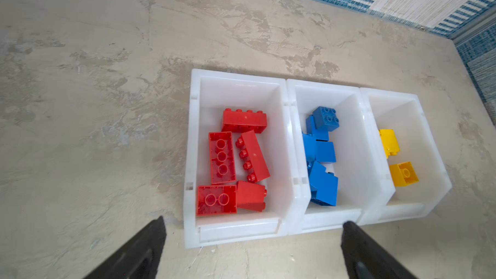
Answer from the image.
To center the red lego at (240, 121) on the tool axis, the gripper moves 17 millimeters to the left and 21 millimeters down.
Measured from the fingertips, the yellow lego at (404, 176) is 314 millimeters away.
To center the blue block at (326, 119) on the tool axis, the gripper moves 116 millimeters to the right and 32 millimeters down.
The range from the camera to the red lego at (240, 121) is 257 millimeters.
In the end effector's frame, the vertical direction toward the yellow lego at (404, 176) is down.
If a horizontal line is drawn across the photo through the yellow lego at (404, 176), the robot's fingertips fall below it.
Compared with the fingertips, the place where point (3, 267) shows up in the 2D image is lower.
